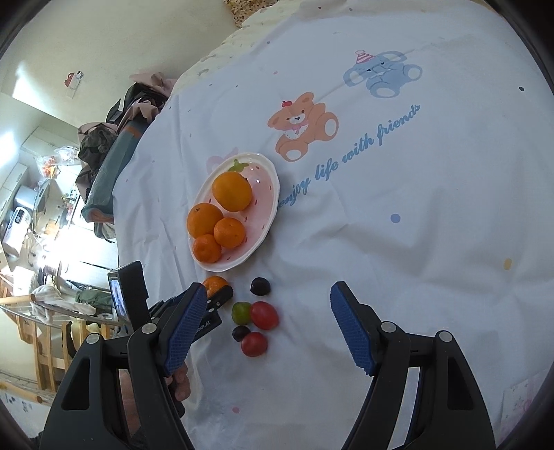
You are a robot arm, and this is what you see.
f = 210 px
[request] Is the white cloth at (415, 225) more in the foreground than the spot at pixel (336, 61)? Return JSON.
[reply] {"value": true}
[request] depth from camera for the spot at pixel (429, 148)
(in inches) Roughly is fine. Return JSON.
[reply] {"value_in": 7}
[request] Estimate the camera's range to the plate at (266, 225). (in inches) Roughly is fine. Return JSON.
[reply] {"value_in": 11}
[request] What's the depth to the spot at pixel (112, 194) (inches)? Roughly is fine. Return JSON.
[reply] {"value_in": 20}
